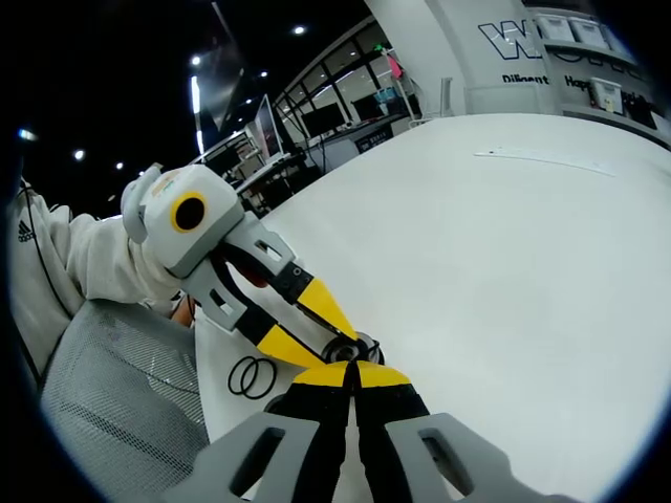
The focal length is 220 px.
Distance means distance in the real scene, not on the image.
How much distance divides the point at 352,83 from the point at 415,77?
6.004 feet

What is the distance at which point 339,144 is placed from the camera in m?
1.994

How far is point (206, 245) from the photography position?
0.139 m

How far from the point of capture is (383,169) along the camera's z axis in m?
0.482

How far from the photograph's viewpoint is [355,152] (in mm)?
1974

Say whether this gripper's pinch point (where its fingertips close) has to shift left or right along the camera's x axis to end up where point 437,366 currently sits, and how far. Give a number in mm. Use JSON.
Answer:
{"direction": "right", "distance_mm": 54}

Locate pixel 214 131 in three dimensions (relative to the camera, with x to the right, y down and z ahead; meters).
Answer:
(-2.994, -2.896, 3.833)

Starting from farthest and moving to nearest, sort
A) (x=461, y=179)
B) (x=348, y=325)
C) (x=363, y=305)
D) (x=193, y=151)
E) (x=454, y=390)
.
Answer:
1. (x=193, y=151)
2. (x=461, y=179)
3. (x=363, y=305)
4. (x=348, y=325)
5. (x=454, y=390)

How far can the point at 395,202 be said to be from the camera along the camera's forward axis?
316 millimetres

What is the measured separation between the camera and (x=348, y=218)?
0.342 meters

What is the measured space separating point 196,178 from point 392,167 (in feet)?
1.425

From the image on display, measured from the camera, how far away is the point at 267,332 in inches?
5.03

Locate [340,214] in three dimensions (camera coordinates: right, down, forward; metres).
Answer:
(-0.008, -0.073, 0.368)

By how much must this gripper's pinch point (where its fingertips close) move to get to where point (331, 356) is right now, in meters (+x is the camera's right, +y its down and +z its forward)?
(-0.013, 0.004, 0.011)

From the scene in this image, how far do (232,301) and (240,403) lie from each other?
101mm

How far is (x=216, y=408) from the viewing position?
15.2 centimetres

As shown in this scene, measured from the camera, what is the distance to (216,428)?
0.132 m

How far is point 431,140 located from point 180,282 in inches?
25.59

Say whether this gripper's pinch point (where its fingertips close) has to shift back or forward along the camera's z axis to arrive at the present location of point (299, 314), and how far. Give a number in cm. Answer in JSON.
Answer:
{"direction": "forward", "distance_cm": 8.9}

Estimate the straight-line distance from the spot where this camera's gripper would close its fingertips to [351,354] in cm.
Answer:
0.6

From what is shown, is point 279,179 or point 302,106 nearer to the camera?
point 279,179

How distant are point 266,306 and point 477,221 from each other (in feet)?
0.847

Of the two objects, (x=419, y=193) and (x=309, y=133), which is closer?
(x=419, y=193)

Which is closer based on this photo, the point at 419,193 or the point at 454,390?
the point at 454,390

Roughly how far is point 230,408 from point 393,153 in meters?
0.644

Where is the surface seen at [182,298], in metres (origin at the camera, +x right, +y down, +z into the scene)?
(-0.671, 0.167, 0.731)

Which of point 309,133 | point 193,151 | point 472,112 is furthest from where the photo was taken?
point 193,151
